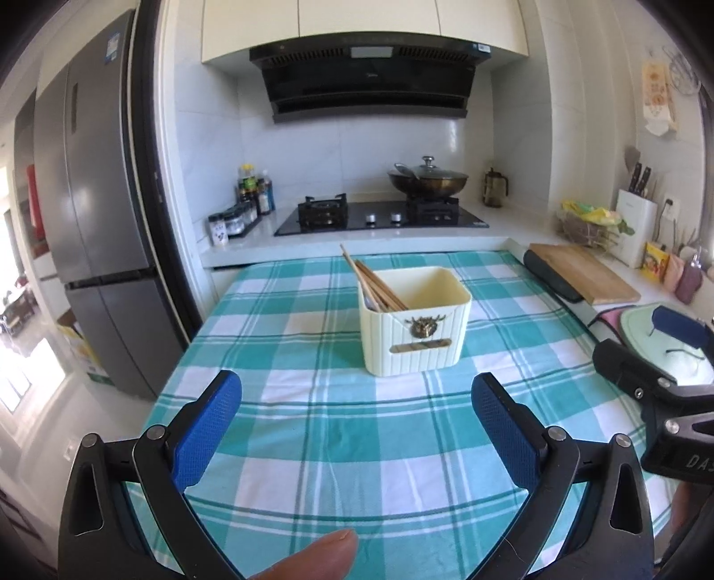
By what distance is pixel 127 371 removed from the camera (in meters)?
1.059

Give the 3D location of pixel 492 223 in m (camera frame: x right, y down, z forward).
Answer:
(0.515, -0.269, 0.915)

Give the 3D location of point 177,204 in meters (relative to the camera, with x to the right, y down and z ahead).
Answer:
(-0.525, -0.270, 0.667)

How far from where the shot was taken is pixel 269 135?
111.6cm

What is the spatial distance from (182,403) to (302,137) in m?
1.200

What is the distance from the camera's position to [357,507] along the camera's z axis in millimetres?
242

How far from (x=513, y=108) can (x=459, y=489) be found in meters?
1.340

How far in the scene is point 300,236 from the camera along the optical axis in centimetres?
86.5

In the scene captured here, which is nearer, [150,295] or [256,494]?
[256,494]

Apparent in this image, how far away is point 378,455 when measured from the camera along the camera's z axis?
0.995ft

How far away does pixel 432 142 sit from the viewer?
3.749ft

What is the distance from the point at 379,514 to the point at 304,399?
206 millimetres

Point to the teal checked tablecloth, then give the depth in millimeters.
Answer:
(312, 428), 343 millimeters

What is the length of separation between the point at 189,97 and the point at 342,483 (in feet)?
3.576

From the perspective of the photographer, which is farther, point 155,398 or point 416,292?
point 155,398

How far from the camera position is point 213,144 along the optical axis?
0.850m

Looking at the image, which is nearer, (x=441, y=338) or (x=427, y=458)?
(x=427, y=458)

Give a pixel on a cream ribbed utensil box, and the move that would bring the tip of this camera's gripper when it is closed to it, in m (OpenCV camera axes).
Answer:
[416,329], offset (0.085, 0.012, 0.241)

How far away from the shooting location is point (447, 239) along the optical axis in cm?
79.4
